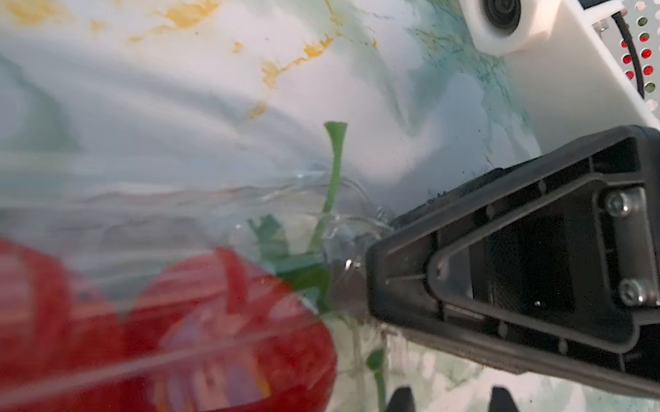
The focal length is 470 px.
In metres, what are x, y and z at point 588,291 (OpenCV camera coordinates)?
(0.070, 0.022, 0.118)

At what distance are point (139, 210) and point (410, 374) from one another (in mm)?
100

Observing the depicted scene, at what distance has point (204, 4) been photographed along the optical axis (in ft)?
0.415

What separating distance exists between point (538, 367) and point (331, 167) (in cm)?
7.9

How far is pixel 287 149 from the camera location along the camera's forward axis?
0.140 m

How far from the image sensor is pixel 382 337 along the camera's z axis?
15.8 cm

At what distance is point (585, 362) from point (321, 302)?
0.073m

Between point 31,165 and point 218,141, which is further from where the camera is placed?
point 218,141

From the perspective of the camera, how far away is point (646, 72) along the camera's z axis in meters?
0.331

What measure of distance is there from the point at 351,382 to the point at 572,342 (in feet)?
0.216

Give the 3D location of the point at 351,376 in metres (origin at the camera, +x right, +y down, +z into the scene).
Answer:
(0.008, 0.047, 0.148)

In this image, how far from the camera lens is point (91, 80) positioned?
110mm

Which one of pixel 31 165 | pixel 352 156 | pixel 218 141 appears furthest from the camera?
pixel 352 156

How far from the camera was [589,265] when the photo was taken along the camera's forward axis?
0.386 ft

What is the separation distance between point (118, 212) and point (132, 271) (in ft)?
0.039

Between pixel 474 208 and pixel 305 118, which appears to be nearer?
pixel 474 208

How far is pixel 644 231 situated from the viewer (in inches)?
4.35

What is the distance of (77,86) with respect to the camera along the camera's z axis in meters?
0.108

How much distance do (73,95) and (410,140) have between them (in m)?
0.107

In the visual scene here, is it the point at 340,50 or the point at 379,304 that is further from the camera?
the point at 340,50

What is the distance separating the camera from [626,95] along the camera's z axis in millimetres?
140

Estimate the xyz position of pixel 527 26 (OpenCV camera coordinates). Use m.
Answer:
(0.068, -0.058, 0.146)

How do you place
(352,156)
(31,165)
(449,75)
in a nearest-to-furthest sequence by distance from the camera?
(31,165), (352,156), (449,75)
